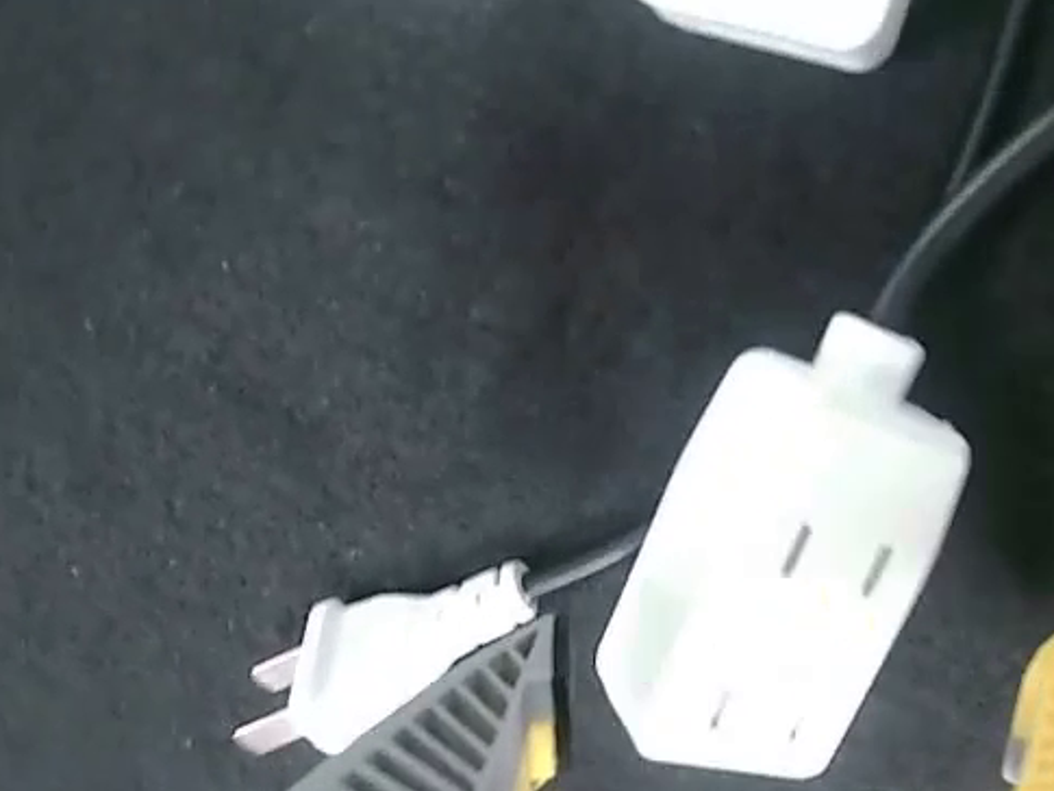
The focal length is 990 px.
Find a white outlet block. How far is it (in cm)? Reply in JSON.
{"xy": [781, 561], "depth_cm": 11.3}
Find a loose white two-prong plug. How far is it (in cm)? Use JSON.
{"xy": [381, 650], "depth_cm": 14.8}
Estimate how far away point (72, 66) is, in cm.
15.6
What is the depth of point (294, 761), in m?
0.18
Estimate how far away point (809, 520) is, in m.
0.11
